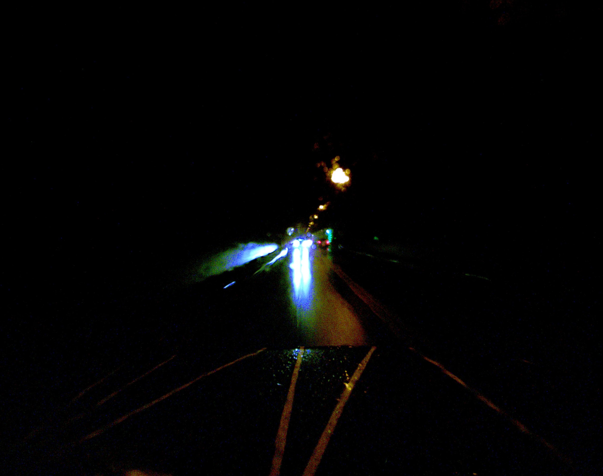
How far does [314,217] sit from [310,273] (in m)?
26.6

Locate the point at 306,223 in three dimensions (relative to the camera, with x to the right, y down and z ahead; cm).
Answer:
(99, -399, 5093)

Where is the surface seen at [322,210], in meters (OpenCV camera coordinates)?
(2.47, -3.69, 26.62)

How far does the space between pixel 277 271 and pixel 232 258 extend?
2352mm

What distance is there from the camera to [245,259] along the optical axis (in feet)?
41.3

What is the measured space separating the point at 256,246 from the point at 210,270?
7.76m

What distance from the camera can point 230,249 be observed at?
10.5 metres

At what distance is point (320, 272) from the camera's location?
10.1m

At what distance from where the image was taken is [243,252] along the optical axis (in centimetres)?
1256

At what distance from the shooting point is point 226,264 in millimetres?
9540

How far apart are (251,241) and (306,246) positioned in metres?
21.8

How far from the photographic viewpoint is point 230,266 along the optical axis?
10210 millimetres

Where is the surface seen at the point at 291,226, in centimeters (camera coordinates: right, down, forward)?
(-280, -341, 5367)

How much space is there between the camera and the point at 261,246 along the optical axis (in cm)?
1818

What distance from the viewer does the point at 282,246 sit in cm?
3492

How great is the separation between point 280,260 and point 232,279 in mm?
8386

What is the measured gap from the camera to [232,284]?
7463 millimetres
